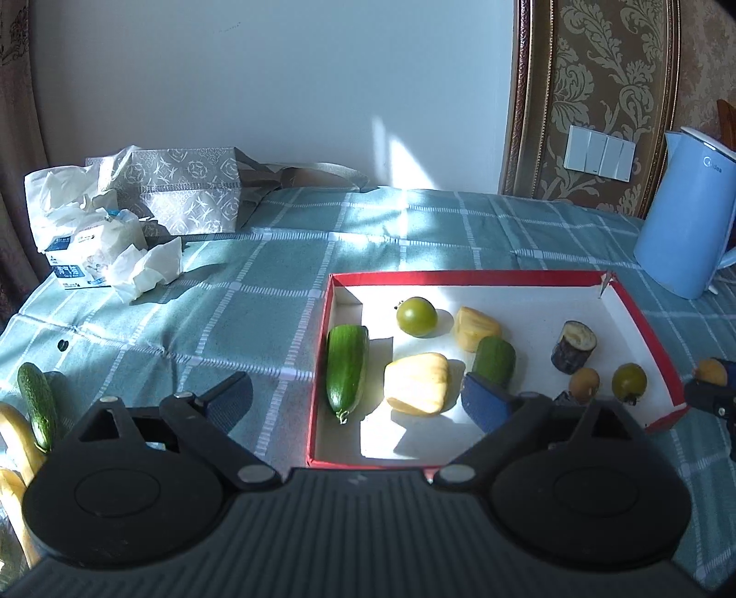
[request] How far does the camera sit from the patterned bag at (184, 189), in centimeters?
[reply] Around 42.8 cm.
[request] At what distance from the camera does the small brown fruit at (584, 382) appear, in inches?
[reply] Somewhere near 8.8 in.
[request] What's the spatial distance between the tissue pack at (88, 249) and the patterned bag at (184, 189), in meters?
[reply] Roughly 0.163 m in a straight line.
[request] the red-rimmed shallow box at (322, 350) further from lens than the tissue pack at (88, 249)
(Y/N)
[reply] N.
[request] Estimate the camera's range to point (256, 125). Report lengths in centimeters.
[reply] Approximately 65.0 cm.
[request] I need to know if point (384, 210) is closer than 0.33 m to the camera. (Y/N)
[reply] N.
